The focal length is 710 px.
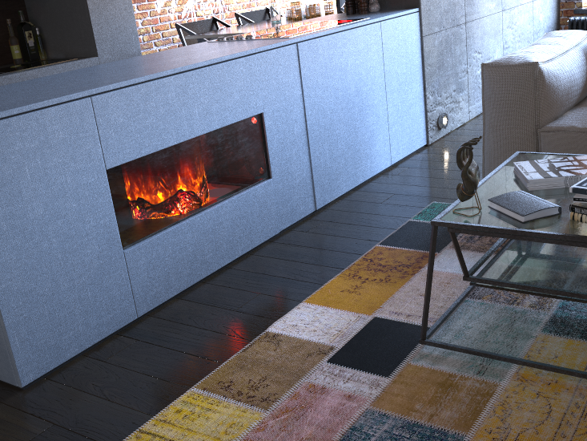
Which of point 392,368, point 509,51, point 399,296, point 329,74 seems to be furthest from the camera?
point 509,51

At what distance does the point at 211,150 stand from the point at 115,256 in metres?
0.62

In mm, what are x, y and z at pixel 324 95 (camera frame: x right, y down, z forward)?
(152, -604, 3434)

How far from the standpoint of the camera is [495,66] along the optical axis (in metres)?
3.12

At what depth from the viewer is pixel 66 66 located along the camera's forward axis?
4.94 m

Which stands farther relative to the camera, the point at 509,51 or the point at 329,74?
the point at 509,51

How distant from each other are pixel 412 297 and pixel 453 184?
1.33 meters

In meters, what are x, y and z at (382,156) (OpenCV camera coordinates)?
(0.50, -0.36, 3.97)

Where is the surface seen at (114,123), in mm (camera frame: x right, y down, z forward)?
(-603, -325, 2406)

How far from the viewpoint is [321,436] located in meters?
1.81

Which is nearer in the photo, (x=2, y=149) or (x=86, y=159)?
(x=2, y=149)

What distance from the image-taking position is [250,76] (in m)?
2.96

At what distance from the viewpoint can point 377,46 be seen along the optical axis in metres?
3.81

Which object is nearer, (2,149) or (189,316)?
(2,149)

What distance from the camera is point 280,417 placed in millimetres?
1913

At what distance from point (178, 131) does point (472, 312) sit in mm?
1245

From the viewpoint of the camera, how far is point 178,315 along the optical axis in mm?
2597

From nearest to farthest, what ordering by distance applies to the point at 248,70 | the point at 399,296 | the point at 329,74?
the point at 399,296 < the point at 248,70 < the point at 329,74

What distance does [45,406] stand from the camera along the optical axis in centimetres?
213

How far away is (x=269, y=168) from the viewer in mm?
3150

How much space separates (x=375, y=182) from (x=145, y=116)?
165 centimetres

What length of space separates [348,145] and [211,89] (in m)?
1.08

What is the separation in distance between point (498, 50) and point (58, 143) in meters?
3.93
